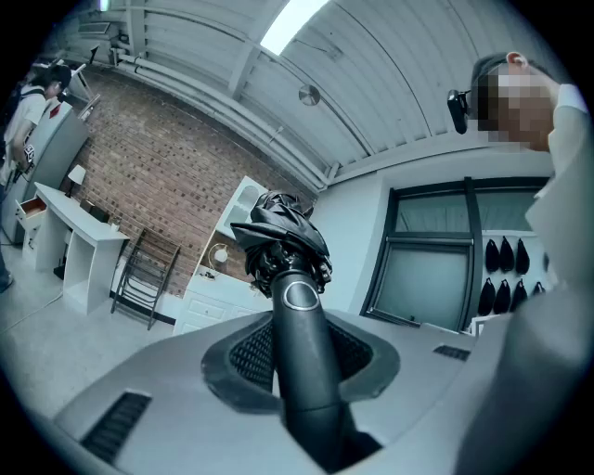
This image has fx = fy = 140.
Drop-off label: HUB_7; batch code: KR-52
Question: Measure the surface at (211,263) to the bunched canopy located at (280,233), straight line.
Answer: Approximately 1.77 meters

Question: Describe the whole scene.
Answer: A wide fisheye view shows a large room with a brick wall, white furniture and a pale ceiling with a bright light. A black object with a bunched fabric top stands upright in the foreground, held at a grey device. A person with a blurred face is close by on the right, and someone else stands at the far left.

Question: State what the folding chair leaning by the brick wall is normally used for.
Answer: Sitting on

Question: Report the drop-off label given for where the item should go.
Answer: HUB_7

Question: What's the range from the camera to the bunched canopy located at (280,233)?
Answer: Approximately 0.11 meters

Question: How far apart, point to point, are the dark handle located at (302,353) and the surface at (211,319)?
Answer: Approximately 1.26 meters

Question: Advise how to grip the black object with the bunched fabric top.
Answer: Hold it by its smooth shaft

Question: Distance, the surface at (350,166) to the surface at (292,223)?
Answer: Approximately 2.21 meters

